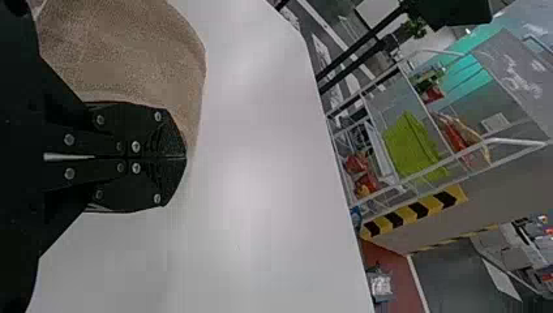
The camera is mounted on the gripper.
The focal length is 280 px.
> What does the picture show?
A black gripper at a brown cloth on a white surface, with a metal-railed rack of colorful items in the background.
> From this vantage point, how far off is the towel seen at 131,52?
~259 millimeters
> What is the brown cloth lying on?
A white surface
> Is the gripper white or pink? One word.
Black
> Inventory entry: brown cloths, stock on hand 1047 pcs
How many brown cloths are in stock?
1047 pcs
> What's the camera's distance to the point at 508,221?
~2184 millimeters
